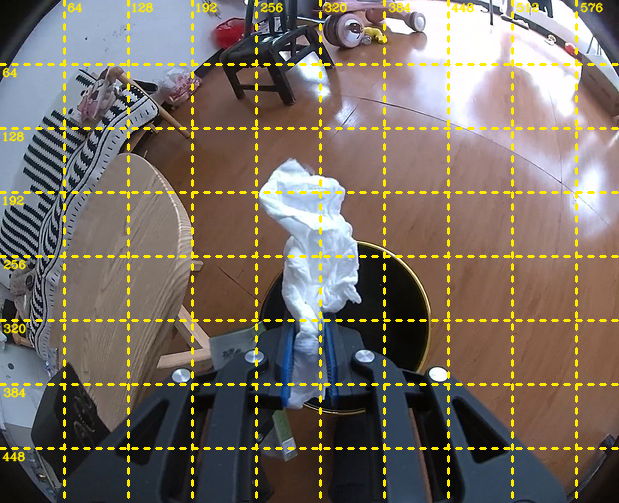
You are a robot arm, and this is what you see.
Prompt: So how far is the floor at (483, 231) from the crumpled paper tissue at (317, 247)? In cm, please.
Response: 58.4 cm

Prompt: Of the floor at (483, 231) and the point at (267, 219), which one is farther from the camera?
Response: the point at (267, 219)

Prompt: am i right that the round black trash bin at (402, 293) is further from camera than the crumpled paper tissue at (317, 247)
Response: yes

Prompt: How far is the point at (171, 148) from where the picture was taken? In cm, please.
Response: 112.3 cm

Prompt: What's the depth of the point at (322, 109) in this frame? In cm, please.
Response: 79.7 cm

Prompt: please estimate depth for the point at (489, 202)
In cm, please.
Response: 49.9 cm

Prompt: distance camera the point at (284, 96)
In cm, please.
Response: 83.0 cm

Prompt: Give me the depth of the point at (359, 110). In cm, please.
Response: 73.8 cm

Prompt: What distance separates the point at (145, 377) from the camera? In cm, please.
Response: 16.7 cm

